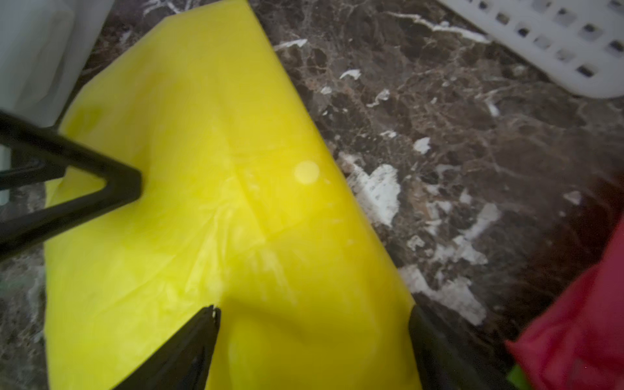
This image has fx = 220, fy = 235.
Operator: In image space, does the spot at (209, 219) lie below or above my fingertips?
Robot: Above
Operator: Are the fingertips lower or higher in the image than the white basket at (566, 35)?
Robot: Lower
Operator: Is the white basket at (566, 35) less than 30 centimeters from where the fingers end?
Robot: Yep
